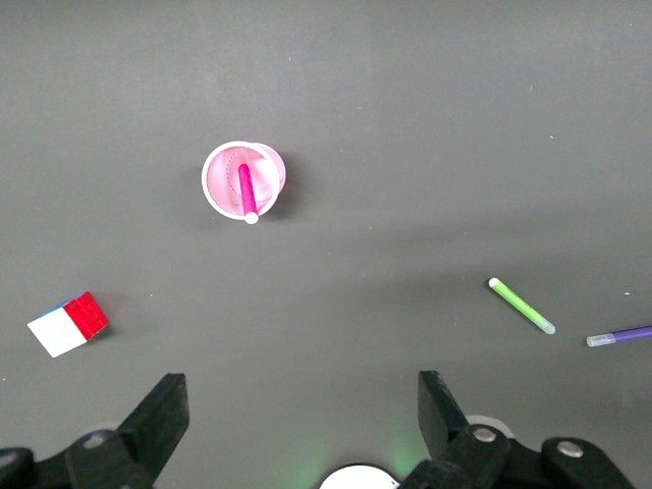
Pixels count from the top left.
Tell me whether the jaws would still fall short of the pink cup at (220,175) once pushed 20 centimeters along their axis.
Answer:
Yes.
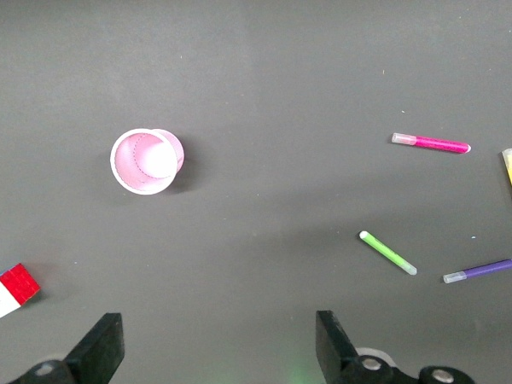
Tell me whether the jaws would still fall short of the pink cup at (147,157) once pushed 60 centimeters along their axis.
Answer:
No.
